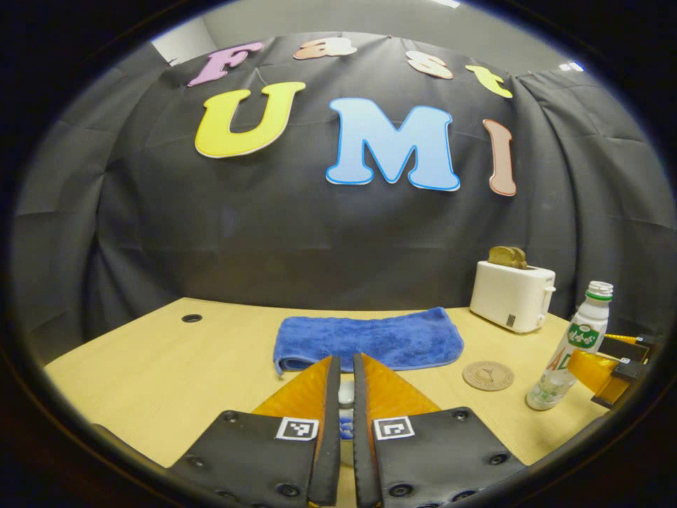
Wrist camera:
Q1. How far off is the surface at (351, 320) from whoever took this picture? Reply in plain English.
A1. In camera coordinates, the surface at (351, 320) has a depth of 490 millimetres.

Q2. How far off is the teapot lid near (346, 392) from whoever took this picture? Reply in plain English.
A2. In camera coordinates, the teapot lid near (346, 392) has a depth of 93 millimetres.

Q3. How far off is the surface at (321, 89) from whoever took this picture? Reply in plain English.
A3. In camera coordinates, the surface at (321, 89) has a depth of 562 millimetres.

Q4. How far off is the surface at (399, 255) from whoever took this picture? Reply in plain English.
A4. In camera coordinates, the surface at (399, 255) has a depth of 613 millimetres.

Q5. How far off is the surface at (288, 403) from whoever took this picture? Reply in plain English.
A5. In camera coordinates, the surface at (288, 403) has a depth of 78 millimetres.

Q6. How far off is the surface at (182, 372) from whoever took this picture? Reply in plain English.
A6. In camera coordinates, the surface at (182, 372) has a depth of 257 millimetres.

